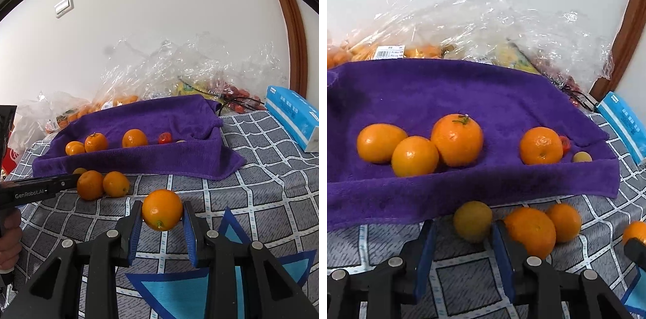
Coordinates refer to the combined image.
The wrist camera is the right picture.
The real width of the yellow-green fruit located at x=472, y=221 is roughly 2.4 cm.
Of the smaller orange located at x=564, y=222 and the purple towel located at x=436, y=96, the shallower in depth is the smaller orange.
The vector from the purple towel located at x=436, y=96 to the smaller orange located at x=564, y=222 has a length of 20.2 cm.
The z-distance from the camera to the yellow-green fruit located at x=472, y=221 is 11.4 cm.
